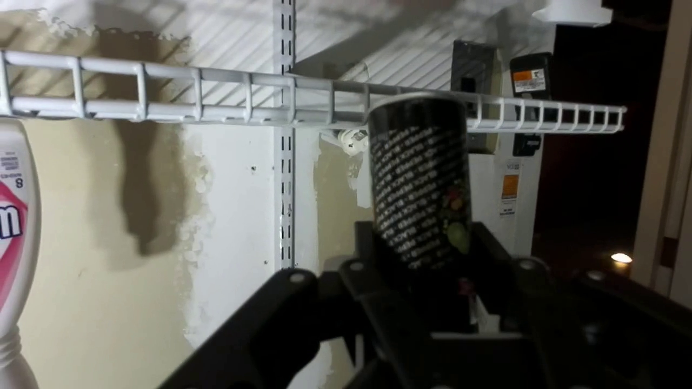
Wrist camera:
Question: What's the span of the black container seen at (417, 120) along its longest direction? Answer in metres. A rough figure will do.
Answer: About 0.07 metres

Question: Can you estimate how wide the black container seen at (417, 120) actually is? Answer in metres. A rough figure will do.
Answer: About 0.04 metres

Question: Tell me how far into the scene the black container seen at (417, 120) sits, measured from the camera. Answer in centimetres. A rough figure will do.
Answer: About 14 centimetres

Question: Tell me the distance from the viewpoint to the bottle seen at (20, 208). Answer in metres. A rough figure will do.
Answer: About 0.23 metres

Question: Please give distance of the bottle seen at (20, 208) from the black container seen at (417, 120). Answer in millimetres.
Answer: About 238 millimetres

